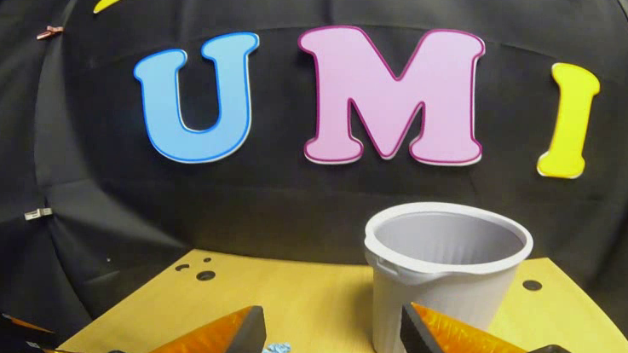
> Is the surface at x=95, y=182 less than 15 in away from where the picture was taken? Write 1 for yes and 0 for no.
0
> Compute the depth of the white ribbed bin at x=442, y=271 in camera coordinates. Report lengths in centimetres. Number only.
22.0
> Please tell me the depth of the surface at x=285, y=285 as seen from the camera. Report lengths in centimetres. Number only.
59.1
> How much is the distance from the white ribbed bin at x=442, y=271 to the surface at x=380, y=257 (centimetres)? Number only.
6.9
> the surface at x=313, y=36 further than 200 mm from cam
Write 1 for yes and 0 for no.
1
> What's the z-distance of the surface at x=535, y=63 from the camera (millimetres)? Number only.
401
